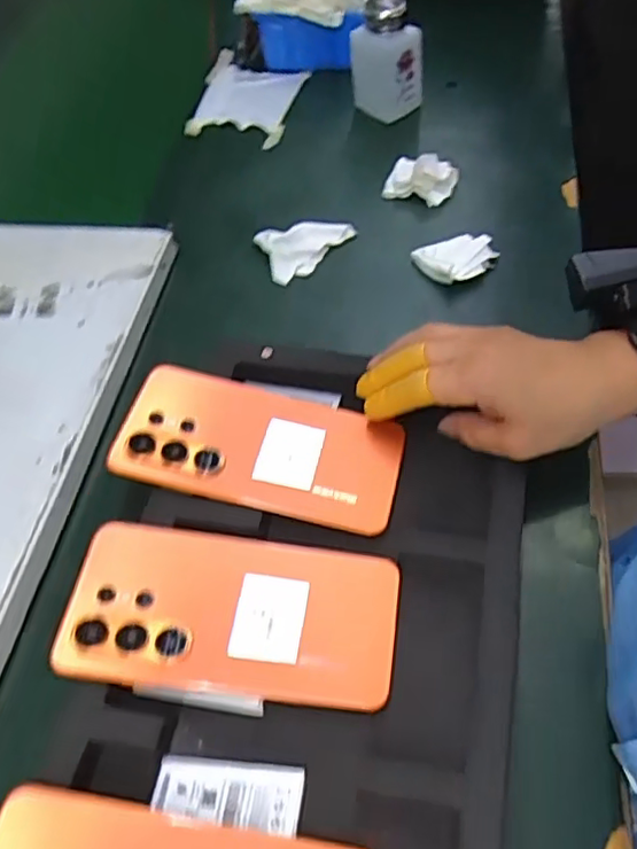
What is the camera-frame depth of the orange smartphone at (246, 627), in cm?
35.4
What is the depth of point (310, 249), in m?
0.58
